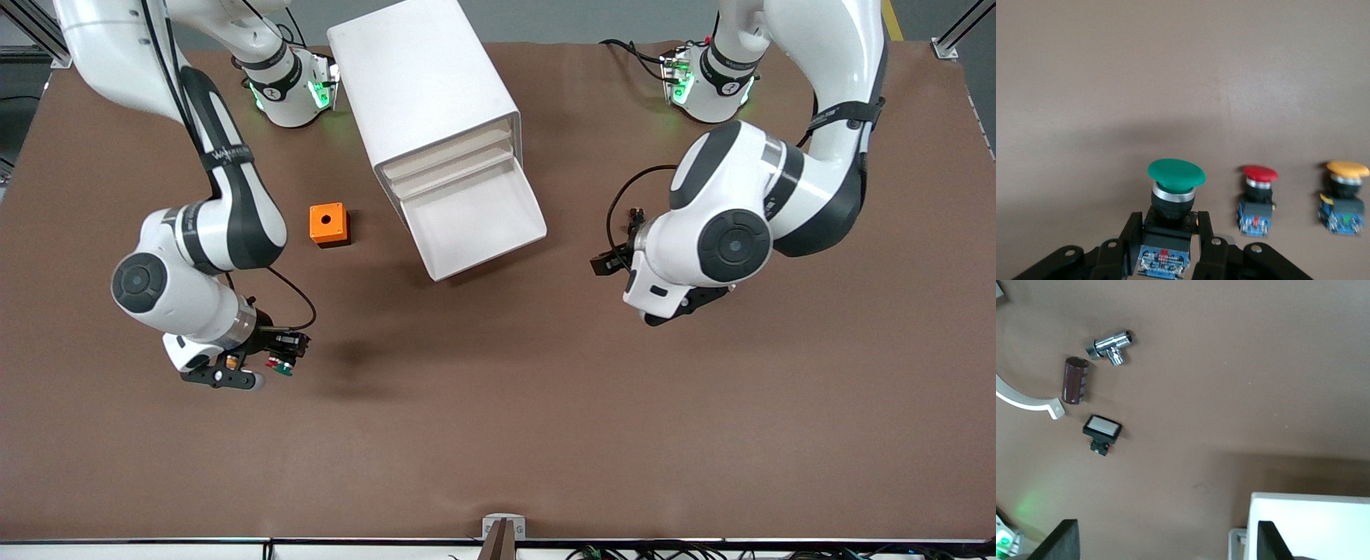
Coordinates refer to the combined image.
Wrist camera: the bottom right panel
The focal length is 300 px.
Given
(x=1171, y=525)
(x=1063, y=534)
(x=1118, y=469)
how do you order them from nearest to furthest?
(x=1063, y=534), (x=1118, y=469), (x=1171, y=525)

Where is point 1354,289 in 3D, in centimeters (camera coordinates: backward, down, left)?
(-32.7, -14.3, -18.8)

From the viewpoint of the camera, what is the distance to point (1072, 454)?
20.07 inches

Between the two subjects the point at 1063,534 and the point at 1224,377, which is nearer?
the point at 1063,534

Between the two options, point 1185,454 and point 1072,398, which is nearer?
point 1072,398

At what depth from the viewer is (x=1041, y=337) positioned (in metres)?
0.41

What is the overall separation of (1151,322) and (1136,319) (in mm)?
19

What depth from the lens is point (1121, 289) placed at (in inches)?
14.33

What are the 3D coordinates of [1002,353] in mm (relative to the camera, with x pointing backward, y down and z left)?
(-433, -95, 259)

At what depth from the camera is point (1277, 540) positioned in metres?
0.12

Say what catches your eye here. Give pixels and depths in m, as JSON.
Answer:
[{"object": "short brown cylinder", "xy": [1075, 380], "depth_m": 0.407}, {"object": "chrome metal fitting", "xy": [1111, 348], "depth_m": 0.385}]

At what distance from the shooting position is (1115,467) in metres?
0.51

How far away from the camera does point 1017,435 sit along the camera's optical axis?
0.51 meters

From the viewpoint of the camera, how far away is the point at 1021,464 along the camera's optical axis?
0.54 metres

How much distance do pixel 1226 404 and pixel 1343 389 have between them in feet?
0.50

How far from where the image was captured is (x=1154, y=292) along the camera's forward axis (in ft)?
1.18

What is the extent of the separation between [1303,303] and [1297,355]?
0.202 ft

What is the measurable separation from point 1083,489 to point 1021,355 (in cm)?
25.5
